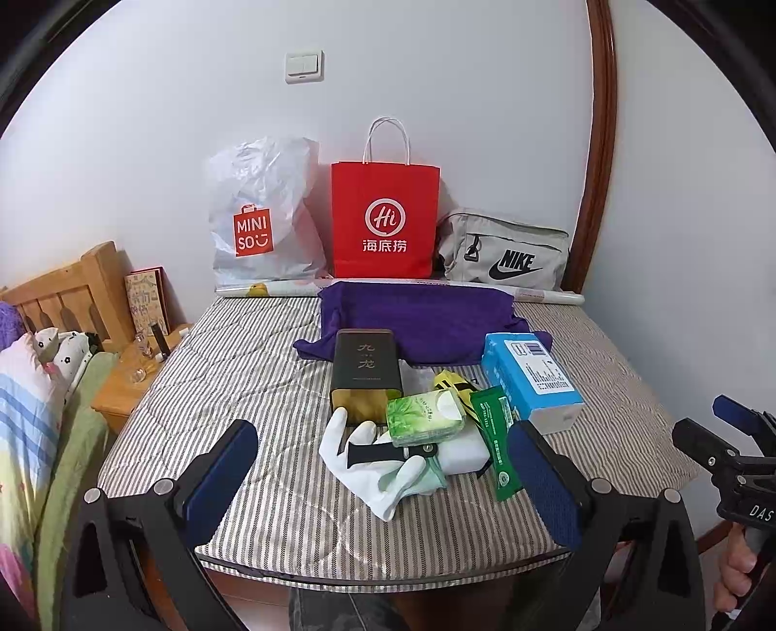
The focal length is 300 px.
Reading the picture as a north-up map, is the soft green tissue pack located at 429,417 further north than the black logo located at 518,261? no
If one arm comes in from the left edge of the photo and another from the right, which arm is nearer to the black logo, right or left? right
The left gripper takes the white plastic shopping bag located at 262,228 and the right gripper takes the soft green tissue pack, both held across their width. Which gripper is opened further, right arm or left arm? left arm
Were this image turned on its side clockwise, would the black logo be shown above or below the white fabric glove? below
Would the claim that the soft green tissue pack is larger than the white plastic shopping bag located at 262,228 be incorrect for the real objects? yes
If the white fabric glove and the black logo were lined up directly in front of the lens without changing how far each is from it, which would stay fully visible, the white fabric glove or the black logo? the white fabric glove
